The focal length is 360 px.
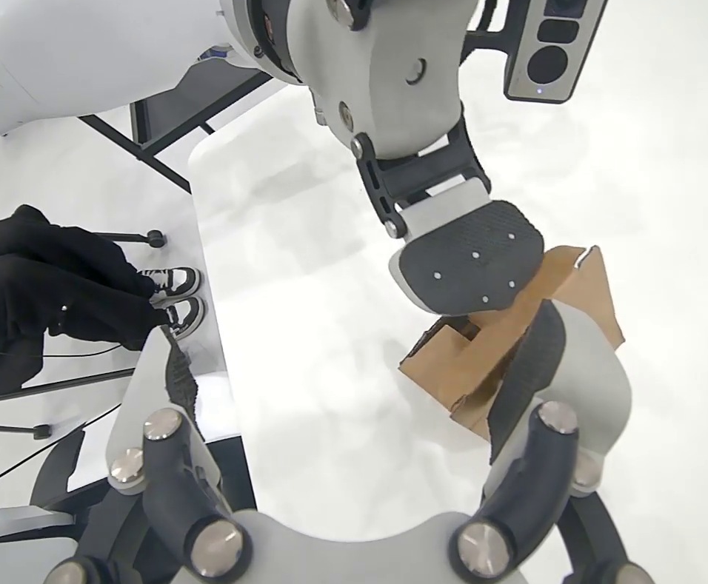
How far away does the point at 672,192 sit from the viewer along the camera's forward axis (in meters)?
0.251

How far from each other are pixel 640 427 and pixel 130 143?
36.18 inches

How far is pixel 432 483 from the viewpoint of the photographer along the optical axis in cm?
26.2

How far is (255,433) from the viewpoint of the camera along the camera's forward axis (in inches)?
12.52

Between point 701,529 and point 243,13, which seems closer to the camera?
point 243,13

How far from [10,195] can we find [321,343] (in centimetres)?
189.9

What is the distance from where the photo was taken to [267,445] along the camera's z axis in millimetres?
312

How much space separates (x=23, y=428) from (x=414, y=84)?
135.8 cm

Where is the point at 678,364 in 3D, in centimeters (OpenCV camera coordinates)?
(22.0, 5.1, 22.7)

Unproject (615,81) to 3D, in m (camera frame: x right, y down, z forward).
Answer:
(0.226, -0.181, 0.284)

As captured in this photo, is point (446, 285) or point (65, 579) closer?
point (65, 579)

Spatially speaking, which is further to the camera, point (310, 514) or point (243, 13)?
point (310, 514)

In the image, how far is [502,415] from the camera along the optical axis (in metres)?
0.087

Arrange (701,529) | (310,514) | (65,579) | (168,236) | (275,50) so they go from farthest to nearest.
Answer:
(168,236) > (310,514) > (701,529) > (275,50) > (65,579)

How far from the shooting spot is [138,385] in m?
0.101

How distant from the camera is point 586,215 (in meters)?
0.269

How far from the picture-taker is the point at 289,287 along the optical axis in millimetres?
342

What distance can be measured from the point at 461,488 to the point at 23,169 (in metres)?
2.087

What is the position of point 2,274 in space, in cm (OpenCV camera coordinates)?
(-65.0, -2.9, 64.6)

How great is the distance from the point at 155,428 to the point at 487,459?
0.240m

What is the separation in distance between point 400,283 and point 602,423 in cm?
8.6

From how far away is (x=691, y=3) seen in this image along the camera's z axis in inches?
10.80

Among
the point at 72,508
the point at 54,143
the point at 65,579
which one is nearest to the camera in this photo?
the point at 65,579
